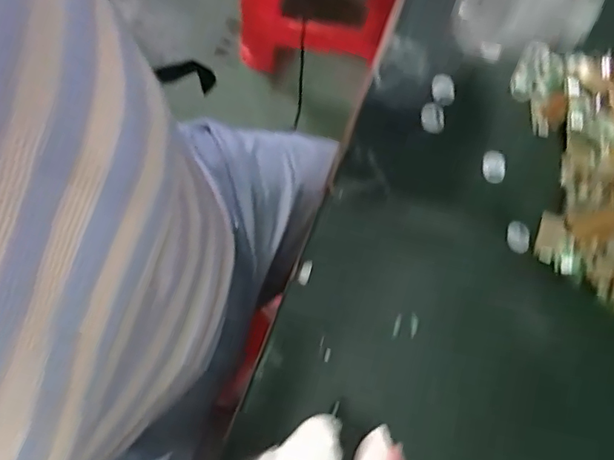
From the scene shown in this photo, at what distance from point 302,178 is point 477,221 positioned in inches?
9.62

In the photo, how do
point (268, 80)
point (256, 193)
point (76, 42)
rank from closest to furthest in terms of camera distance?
point (76, 42)
point (256, 193)
point (268, 80)

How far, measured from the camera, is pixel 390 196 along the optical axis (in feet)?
1.18

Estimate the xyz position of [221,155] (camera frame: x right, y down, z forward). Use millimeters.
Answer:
(-90, -79, 546)

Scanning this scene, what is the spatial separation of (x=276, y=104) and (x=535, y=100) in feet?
3.02

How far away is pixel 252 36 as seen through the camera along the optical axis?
118.4 cm

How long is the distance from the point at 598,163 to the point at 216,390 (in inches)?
15.05

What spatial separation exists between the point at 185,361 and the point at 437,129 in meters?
0.25

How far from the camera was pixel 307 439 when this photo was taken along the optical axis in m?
0.21

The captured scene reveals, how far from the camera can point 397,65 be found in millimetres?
375

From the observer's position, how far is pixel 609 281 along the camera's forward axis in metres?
0.33

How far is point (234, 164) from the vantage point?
540 millimetres

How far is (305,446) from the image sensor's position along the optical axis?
0.695 feet

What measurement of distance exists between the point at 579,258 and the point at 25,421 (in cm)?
33.7

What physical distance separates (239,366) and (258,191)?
6.98 inches

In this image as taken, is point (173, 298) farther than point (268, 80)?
No

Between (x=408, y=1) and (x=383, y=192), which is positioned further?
(x=408, y=1)

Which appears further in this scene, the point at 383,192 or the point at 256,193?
the point at 256,193

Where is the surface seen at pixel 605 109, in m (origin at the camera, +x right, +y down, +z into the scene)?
(0.227, -0.092, 0.370)

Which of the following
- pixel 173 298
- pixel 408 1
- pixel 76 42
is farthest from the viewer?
pixel 408 1

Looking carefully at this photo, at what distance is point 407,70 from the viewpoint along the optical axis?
0.38 metres

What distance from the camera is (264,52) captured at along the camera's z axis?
1.21 meters

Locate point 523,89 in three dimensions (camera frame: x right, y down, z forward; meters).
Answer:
(0.169, -0.109, 0.382)
